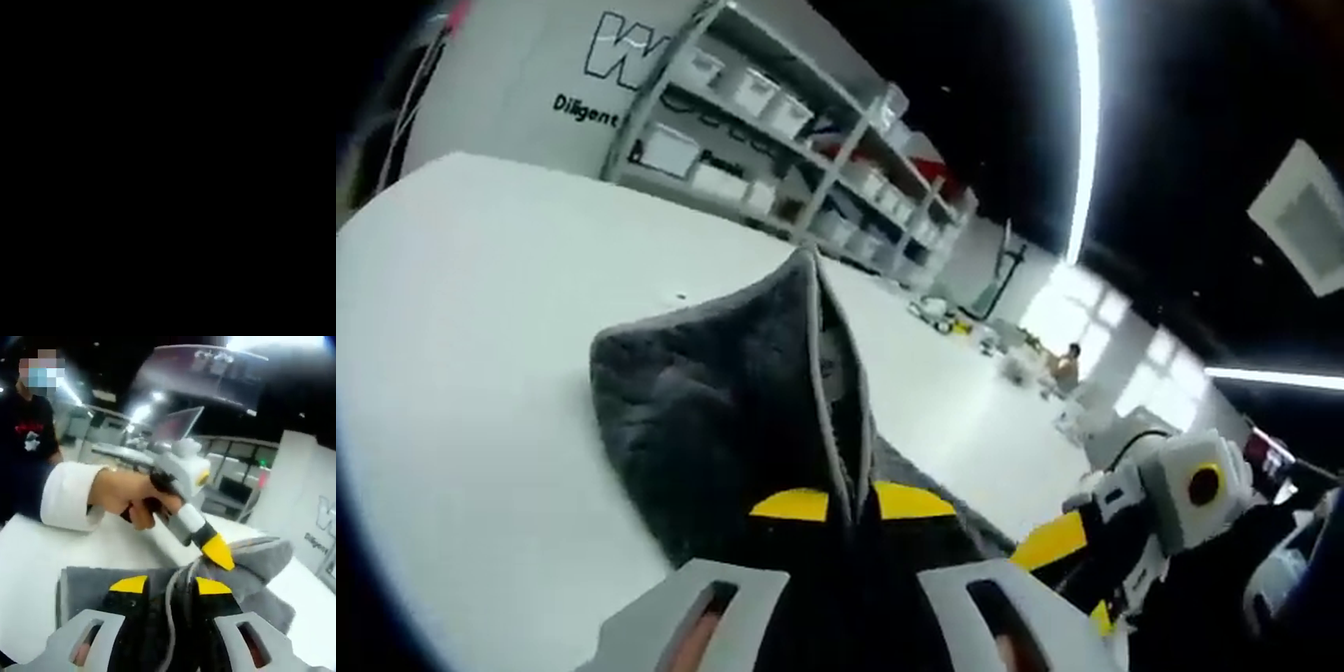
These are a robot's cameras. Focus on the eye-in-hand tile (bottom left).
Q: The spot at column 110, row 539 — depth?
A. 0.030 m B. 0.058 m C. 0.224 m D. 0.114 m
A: C.
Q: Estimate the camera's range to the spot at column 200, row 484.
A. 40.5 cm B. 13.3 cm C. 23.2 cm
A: C.
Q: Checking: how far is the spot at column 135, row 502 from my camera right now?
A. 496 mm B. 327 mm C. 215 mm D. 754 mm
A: C.
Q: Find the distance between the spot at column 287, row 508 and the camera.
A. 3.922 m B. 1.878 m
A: B.
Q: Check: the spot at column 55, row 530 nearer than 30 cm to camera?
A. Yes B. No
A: A.
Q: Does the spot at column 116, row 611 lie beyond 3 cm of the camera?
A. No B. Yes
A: B.
